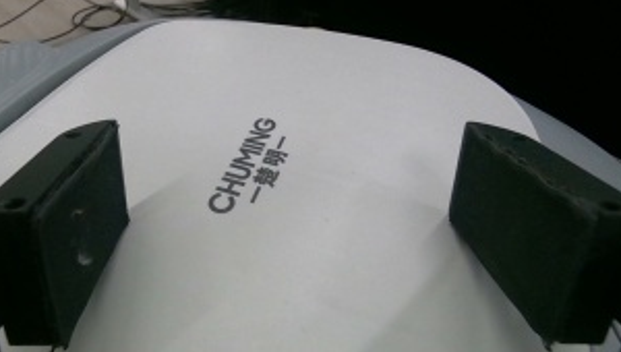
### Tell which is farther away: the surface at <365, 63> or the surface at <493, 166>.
Farther: the surface at <365, 63>

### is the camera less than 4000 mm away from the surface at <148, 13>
Yes

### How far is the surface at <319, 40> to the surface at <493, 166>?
It comes to 112 mm.

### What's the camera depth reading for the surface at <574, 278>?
Maybe 73 mm.

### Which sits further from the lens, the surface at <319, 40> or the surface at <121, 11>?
Farther: the surface at <121, 11>

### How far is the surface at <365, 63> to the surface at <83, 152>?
About 122 mm apart.

